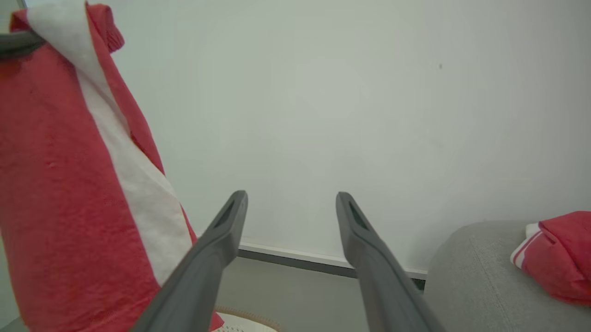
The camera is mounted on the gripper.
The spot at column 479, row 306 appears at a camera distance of 29 cm.
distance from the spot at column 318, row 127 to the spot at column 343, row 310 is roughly 51 cm
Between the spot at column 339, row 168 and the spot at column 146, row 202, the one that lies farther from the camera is the spot at column 339, row 168.
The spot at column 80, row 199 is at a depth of 16 cm.
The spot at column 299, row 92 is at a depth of 53 cm.
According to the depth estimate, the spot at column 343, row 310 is 63 cm from the camera.
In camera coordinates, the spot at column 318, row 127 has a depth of 55 cm.
